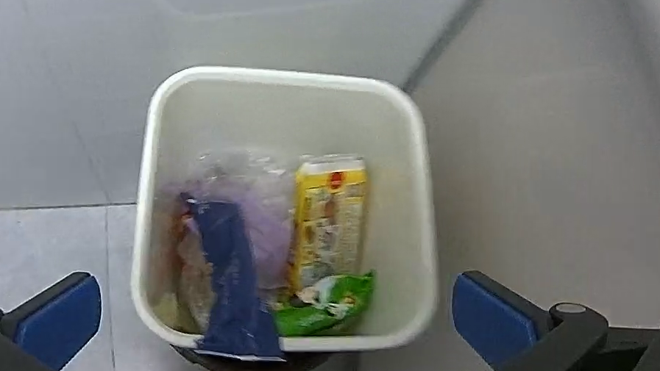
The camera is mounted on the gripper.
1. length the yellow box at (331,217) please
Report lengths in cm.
At full length, the yellow box at (331,217) measures close to 11.9 cm.
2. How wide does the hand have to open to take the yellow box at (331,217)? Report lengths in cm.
Edge to edge, the yellow box at (331,217) spans 6.9 cm.
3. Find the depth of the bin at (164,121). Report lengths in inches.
The distance from the camera to the bin at (164,121) is 17.1 in.
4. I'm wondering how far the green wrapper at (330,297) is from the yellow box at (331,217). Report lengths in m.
Between the yellow box at (331,217) and the green wrapper at (330,297), the distance is 0.078 m.
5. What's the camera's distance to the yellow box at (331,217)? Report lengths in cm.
The estimated depth of the yellow box at (331,217) from the camera is 51.7 cm.
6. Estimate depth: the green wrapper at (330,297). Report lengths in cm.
The depth of the green wrapper at (330,297) is 48.8 cm.
